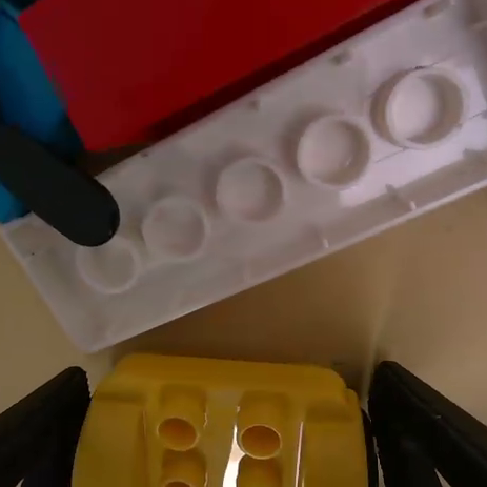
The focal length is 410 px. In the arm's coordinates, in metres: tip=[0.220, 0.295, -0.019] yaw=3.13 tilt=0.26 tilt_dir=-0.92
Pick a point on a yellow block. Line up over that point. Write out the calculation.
Yellow block: at (219, 435)
Where the gripper would land: (231, 387)
Error right in the image: about 0.000 m
Error up in the image: about -0.002 m
Image right, in the arm's axes = (cos(yaw), sin(yaw)) = (cos(3.13), sin(3.13)) = (-1.000, 0.012)
Image up, in the arm's axes = (-sin(yaw), cos(yaw)) = (-0.012, -1.000)
Move = error right * image right + error up * image up = 0.000 * (-1.000, 0.012) + (-0.002) * (-0.012, -1.000) = (0.000, 0.002) m
Target = tip + move = (0.220, 0.295) + (0.000, 0.002) = (0.220, 0.297) m
Length of the move = sqrt(0.000^2 + 0.002^2) = 0.002 m
Lined up before moving (within 0.02 m)? 0.002 < 0.02, so yes
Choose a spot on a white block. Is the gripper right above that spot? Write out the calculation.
White block: at (272, 183)
Where the gripper would land: (231, 387)
Error right in the image: about 0.009 m
Error up in the image: about 0.048 m
Image right, in the arm's axes = (cos(yaw), sin(yaw)) = (cos(3.13), sin(3.13)) = (-1.000, 0.012)
Image up, in the arm's axes = (-sin(yaw), cos(yaw)) = (-0.012, -1.000)
Move = error right * image right + error up * image up = 0.009 * (-1.000, 0.012) + 0.048 * (-0.012, -1.000) = (-0.010, -0.048) m
Target = tip + move = (0.220, 0.295) + (-0.010, -0.048) = (0.210, 0.247) m
Length of the move = sqrt((-0.010)^2 + (-0.048)^2) = 0.049 m
Lined up (within 0.02 m)? 0.049 >= 0.02, so no
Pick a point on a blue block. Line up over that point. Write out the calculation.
Blue block: at (9, 66)
Where the gripper would land: (231, 387)
Error right in the image: about -0.033 m
Error up in the image: about 0.068 m
Image right, in the arm's axes = (cos(yaw), sin(yaw)) = (cos(3.13), sin(3.13)) = (-1.000, 0.012)
Image up, in the arm's axes = (-sin(yaw), cos(yaw)) = (-0.012, -1.000)
Move = error right * image right + error up * image up = -0.033 * (-1.000, 0.012) + 0.068 * (-0.012, -1.000) = (0.032, -0.068) m
Target = tip + move = (0.220, 0.295) + (0.032, -0.068) = (0.252, 0.227) m
Length of the move = sqrt(0.032^2 + (-0.068)^2) = 0.075 m
Lined up before moving (within 0.02 m)? 0.075 >= 0.02, so no
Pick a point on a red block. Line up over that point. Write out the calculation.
Red block: at (199, 44)
Where the gripper would land: (231, 387)
Error right in the image: about 0.001 m
Error up in the image: about 0.067 m
Image right, in the arm's axes = (cos(yaw), sin(yaw)) = (cos(3.13), sin(3.13)) = (-1.000, 0.012)
Image up, in the arm's axes = (-sin(yaw), cos(yaw)) = (-0.012, -1.000)
Move = error right * image right + error up * image up = 0.001 * (-1.000, 0.012) + 0.067 * (-0.012, -1.000) = (-0.002, -0.067) m
Target = tip + move = (0.220, 0.295) + (-0.002, -0.067) = (0.218, 0.228) m
Length of the move = sqrt((-0.002)^2 + (-0.067)^2) = 0.067 m
Lined up before moving (within 0.02 m)? 0.067 >= 0.02, so no
